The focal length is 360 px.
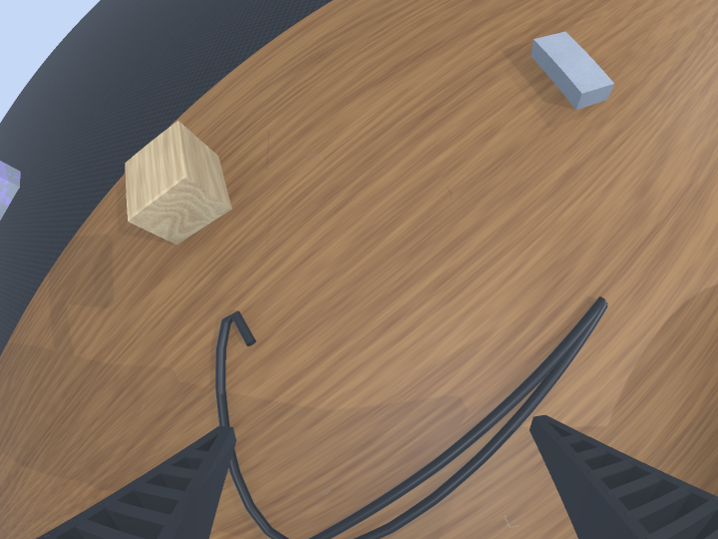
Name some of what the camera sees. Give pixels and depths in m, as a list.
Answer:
- block (571, 70): 0.137 m
- cube (176, 186): 0.145 m

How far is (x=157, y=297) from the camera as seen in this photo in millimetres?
180

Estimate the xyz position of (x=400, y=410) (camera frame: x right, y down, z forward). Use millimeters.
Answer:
(16, 56, 134)

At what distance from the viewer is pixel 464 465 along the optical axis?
0.394 ft

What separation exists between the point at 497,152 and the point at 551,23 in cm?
11.0

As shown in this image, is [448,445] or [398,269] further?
[398,269]

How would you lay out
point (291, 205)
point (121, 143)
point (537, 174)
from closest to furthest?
1. point (537, 174)
2. point (291, 205)
3. point (121, 143)

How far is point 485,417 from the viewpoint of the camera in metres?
0.123

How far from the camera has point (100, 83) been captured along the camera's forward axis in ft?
4.927

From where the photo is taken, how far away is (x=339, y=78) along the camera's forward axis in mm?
185

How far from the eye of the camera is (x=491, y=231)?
0.143 meters

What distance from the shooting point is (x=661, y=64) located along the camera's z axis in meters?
0.136

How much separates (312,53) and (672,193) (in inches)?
8.50

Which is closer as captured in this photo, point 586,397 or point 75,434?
point 586,397

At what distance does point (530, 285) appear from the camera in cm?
13.3

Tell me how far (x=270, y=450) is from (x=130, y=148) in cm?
149.0

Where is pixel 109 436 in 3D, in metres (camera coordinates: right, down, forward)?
(-0.154, 0.103, 0.168)

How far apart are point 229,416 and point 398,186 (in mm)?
132
